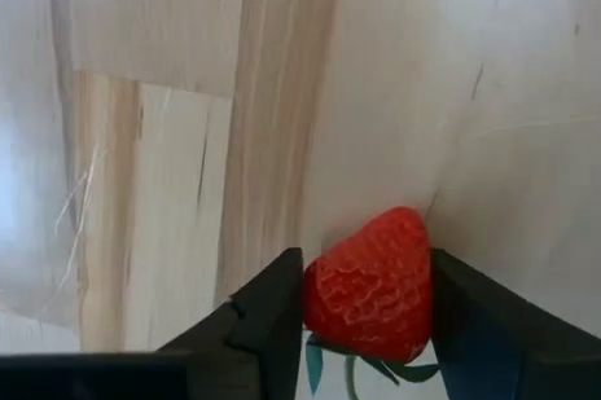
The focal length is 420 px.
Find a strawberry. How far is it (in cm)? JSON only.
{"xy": [368, 288], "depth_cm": 8.9}
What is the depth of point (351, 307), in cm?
8.9
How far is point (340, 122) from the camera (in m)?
0.10
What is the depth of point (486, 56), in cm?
9.4
